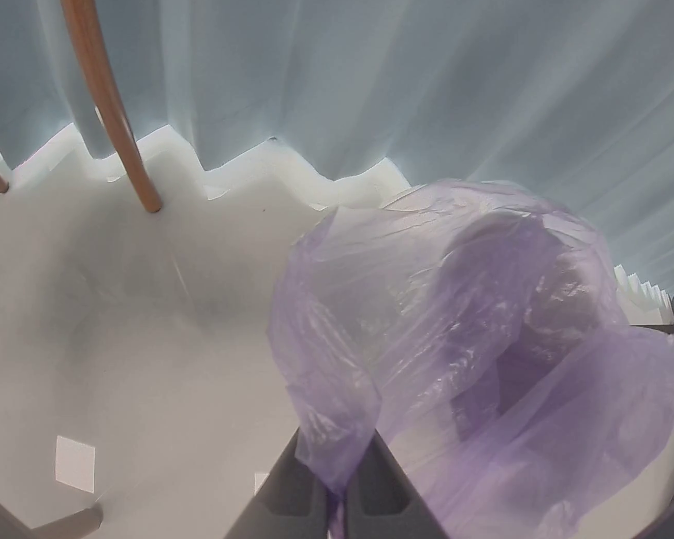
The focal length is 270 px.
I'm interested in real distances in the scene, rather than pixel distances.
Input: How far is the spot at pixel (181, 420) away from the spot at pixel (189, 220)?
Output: around 10.7 inches
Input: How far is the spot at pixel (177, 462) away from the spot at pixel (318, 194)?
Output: around 17.0 inches
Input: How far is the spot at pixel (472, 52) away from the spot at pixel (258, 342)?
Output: around 18.8 inches
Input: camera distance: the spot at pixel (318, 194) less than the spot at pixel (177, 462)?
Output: no
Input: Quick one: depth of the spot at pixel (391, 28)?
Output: around 8.4 inches
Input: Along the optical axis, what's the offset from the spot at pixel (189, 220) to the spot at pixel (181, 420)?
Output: around -4.3 inches
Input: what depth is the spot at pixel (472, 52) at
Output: around 11.0 inches
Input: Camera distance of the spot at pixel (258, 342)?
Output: around 12.6 inches
